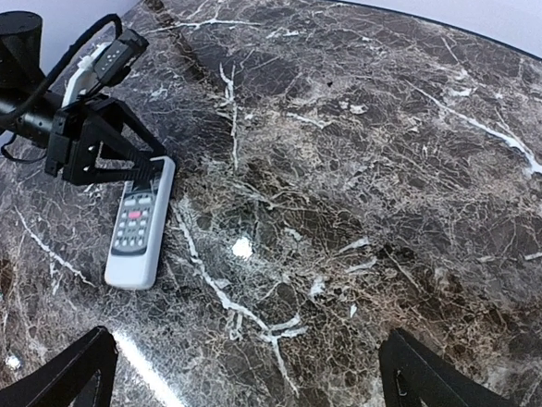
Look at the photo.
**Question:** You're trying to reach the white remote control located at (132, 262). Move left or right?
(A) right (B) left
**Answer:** B

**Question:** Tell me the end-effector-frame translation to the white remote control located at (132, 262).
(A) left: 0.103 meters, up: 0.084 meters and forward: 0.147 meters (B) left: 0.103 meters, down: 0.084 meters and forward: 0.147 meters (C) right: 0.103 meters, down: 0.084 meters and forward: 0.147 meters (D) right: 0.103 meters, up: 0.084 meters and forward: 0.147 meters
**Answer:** B

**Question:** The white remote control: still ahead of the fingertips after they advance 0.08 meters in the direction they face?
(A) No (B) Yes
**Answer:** B

